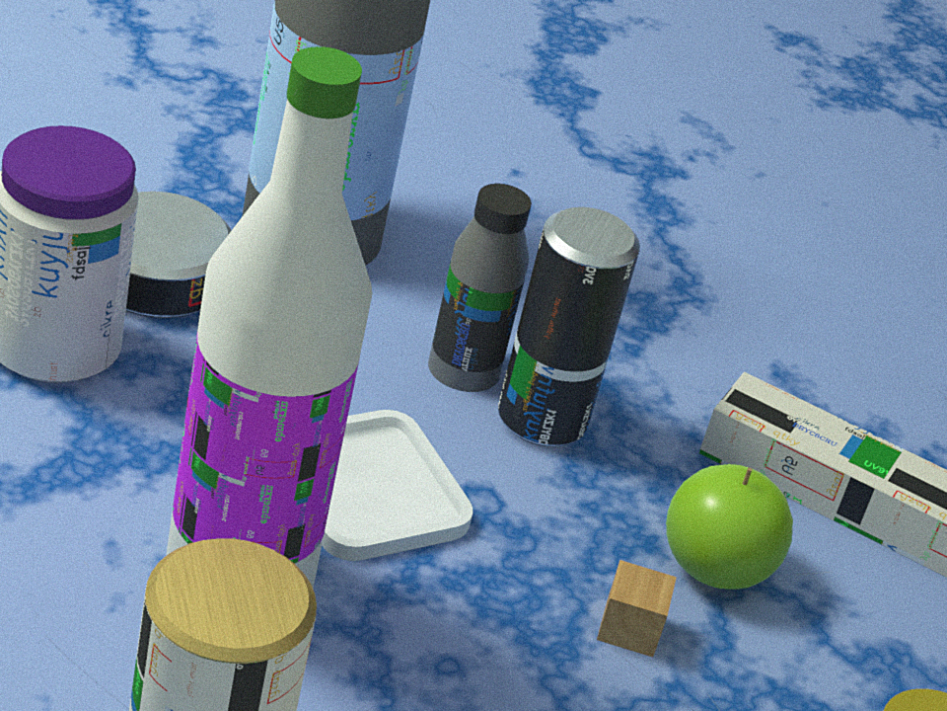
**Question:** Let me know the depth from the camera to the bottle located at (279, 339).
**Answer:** 0.952m

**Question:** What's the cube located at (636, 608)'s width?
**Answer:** 0.030m

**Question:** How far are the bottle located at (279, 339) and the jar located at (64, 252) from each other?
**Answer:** 0.214m

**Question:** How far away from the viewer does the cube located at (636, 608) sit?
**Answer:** 1.085m

